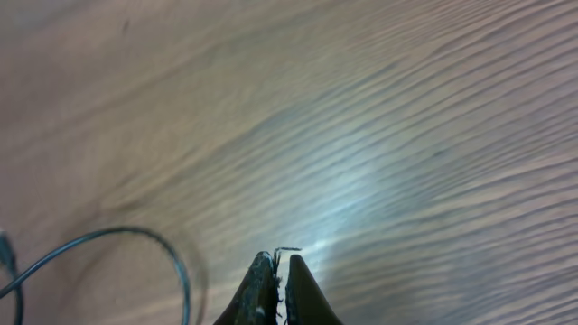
**Question:** Distance of pixel (315,215) from the lens?
**Answer:** 23.5 centimetres.

**Question:** Estimate the extra distance from the camera to pixel (53,153) compared with pixel (307,167).
**Answer:** 6.7 centimetres.

**Question:** How far off is pixel (420,142) from pixel (60,20)?
**Answer:** 44.9 centimetres.

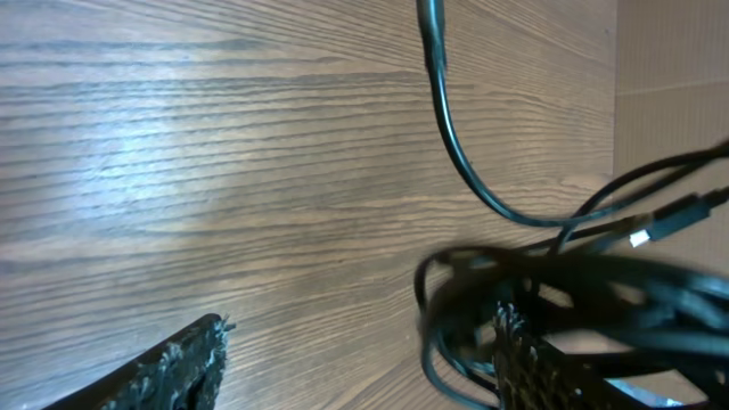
**Question:** Distance of pixel (632,165) from the lens?
**Answer:** 72.4 centimetres.

**Question:** How far off is pixel (632,165) from pixel (75,93)?
**Answer:** 86.3 centimetres.

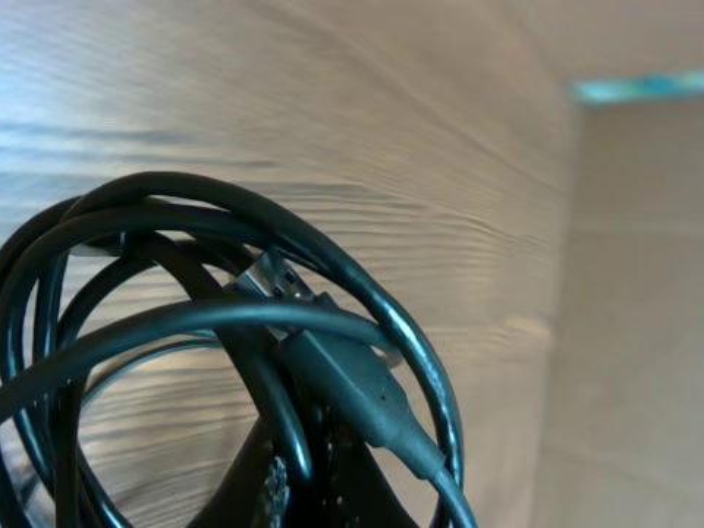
**Question:** Distance of pixel (659,324) from the lens?
**Answer:** 76.6 centimetres.

**Question:** How far off is pixel (659,324) from pixel (543,121)?
**Answer:** 36.5 centimetres.

